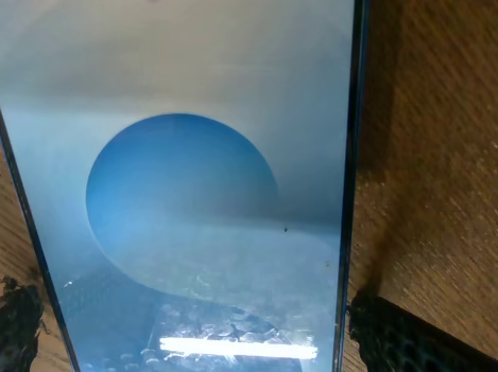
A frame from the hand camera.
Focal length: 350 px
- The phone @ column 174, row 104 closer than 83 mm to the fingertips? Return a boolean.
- true
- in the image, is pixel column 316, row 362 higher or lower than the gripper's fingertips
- lower
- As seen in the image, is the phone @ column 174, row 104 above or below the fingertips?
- above
